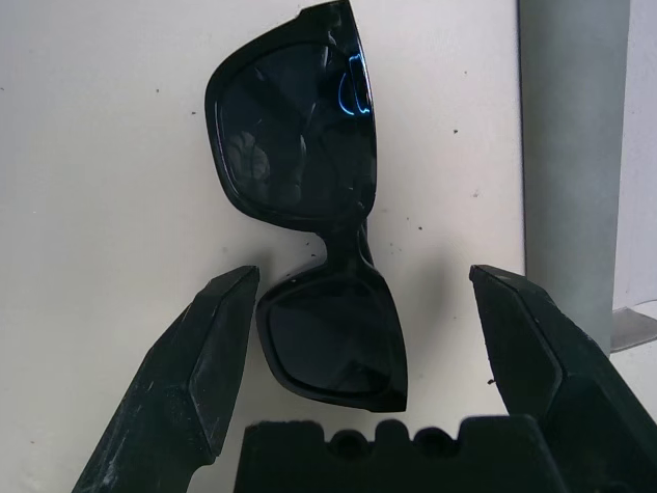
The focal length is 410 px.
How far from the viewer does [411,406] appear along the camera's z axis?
201 millimetres

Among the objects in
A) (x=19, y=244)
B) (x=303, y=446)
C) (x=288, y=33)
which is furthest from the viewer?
(x=19, y=244)

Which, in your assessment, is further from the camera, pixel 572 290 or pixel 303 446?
pixel 572 290

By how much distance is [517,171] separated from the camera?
6.83 inches

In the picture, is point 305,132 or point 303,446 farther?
point 305,132

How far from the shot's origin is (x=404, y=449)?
0.061 meters

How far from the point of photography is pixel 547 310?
9.4cm

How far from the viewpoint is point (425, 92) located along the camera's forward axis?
0.505ft

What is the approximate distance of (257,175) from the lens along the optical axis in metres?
0.126

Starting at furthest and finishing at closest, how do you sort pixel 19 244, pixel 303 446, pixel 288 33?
1. pixel 19 244
2. pixel 288 33
3. pixel 303 446

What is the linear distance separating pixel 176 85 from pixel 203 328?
0.283 feet

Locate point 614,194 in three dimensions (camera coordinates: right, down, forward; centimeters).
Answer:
(10.7, -1.9, 15.3)

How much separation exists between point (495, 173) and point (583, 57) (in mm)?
50

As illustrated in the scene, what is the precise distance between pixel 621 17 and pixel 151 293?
7.40 inches

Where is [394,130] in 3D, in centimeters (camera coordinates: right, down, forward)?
(2.5, -4.4, 15.6)

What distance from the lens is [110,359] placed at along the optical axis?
0.157 m

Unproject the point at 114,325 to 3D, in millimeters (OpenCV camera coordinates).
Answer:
(-81, 30, 153)

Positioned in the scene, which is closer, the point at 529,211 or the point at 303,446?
the point at 303,446

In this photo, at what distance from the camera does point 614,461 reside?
69 mm

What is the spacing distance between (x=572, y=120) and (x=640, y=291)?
11.8 centimetres

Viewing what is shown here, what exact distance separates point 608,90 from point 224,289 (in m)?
0.144

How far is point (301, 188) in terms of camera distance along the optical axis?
0.413 feet

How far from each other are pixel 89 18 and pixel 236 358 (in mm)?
111
